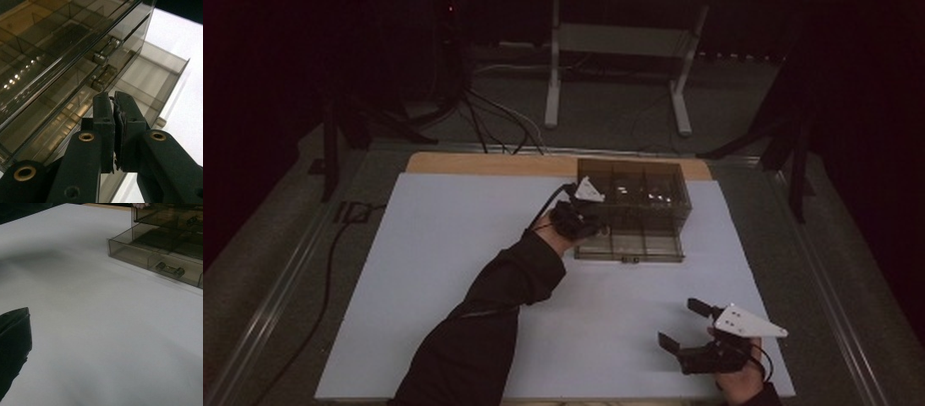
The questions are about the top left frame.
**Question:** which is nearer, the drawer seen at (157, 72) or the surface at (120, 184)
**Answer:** the surface at (120, 184)

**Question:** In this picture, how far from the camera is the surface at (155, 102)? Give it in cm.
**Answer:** 23.0 centimeters

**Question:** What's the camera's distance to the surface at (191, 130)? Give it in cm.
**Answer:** 21.6 centimeters

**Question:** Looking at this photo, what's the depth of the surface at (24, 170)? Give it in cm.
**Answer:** 6.1 centimeters

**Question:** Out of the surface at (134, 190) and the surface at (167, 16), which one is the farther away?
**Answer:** the surface at (167, 16)

